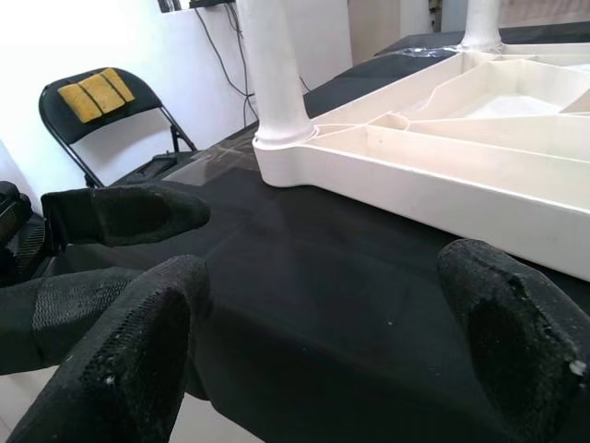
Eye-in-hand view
So how far away from us is the surface at 161,421 in this picture? Reply in plain English. -> 0.068m, roughly.
I'm trying to tell which is farther from the camera, the black folding chair near 102,102 or the surface at 288,31. Reply in plain English. -> Looks like the black folding chair near 102,102.
I need to know: is the surface at 419,370 nearer the camera than the surface at 49,359 is? -> nope
Compute the depth of the surface at 61,347 in camera coordinates. Reply in plain English. -> Roughly 0.115m.
nearer the camera? the surface at 551,391 or the surface at 418,249
Reply in plain English. -> The surface at 551,391 is closer to the camera.
Estimate the real-world distance between the surface at 288,31 and the black folding chair near 102,102. Reply in plain English. -> Estimated: 1.105m.
